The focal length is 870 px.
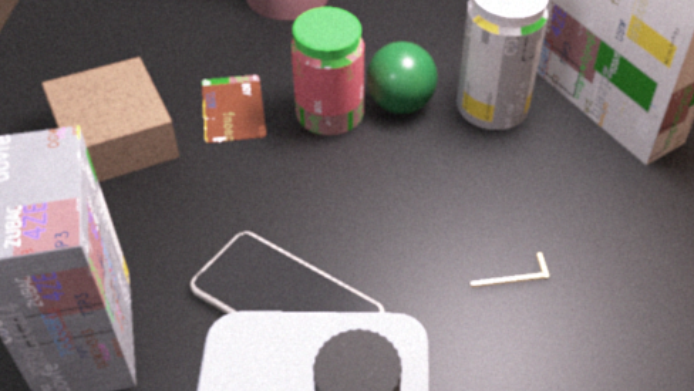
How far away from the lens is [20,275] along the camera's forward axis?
1.751 ft

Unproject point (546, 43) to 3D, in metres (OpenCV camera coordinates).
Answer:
(0.196, -0.150, 0.840)

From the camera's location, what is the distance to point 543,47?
84.7cm

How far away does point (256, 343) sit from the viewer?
1.121 feet

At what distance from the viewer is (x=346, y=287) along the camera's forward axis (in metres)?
0.693

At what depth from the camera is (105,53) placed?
895 millimetres

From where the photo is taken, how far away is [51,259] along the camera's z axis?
529 mm

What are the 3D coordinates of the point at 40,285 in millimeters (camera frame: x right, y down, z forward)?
(-181, 53, 544)

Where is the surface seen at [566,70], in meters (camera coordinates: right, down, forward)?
(0.214, -0.122, 0.831)

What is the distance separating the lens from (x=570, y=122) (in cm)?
82.6

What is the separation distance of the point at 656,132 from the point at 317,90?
0.305 metres

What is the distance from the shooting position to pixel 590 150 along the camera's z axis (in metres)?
0.802

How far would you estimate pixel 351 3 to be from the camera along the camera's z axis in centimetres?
95.0
